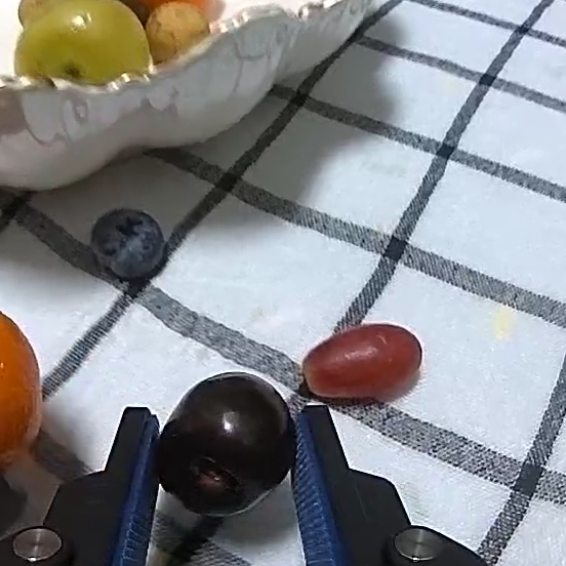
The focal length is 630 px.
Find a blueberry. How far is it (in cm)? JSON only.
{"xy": [126, 240], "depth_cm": 18.0}
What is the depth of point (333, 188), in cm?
20.6
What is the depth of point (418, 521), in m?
0.132
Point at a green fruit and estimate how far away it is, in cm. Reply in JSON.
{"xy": [81, 37], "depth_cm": 19.4}
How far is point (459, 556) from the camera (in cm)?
7.4
